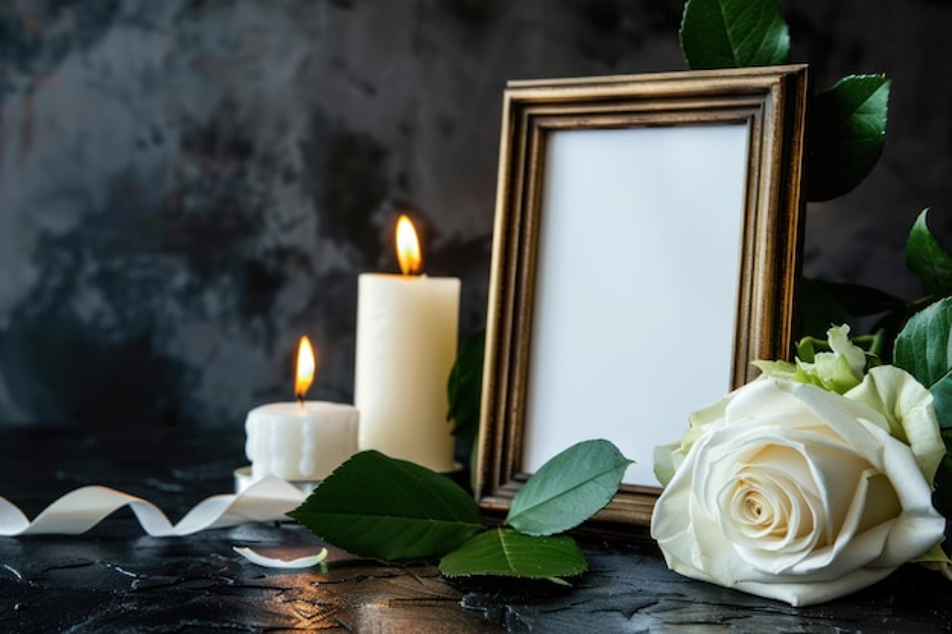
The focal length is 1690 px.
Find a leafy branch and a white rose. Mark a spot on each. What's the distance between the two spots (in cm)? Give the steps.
Leafy branch: pixel (453, 516), depth ≈ 62.7 cm
White rose: pixel (794, 496), depth ≈ 55.9 cm
Difference in the image plane ≈ 11.5 cm
Depth difference = 62.7 - 55.9 = 6.8 cm
Total distance = √(difference in the image plane² + depth difference²) = √(11.5² + 6.8²) = 13.4 cm
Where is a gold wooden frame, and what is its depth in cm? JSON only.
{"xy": [522, 230], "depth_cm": 68.6}
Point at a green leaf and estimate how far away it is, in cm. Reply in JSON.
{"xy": [390, 510], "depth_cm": 61.2}
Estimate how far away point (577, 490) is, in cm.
61.5
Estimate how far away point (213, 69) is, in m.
0.952
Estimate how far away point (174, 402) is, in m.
0.965
